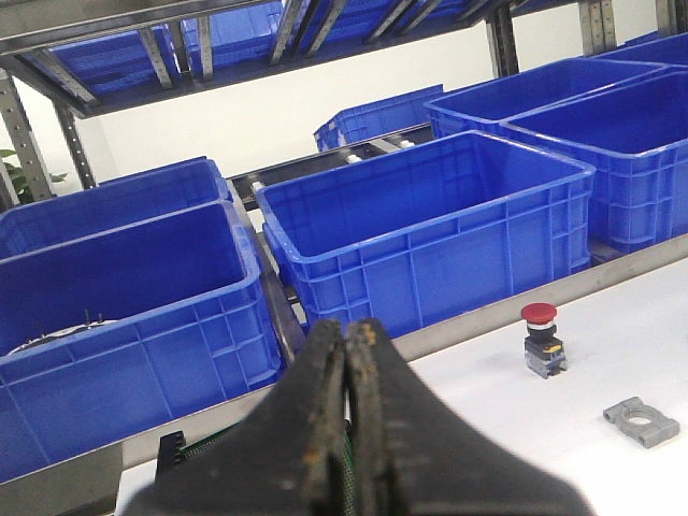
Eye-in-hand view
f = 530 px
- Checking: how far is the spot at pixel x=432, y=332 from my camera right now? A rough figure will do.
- 70 cm.
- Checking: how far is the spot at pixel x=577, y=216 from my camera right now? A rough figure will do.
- 73 cm.
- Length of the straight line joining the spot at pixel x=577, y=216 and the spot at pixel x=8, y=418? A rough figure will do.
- 73 cm.
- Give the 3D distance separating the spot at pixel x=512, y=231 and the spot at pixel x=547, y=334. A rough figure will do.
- 16 cm.
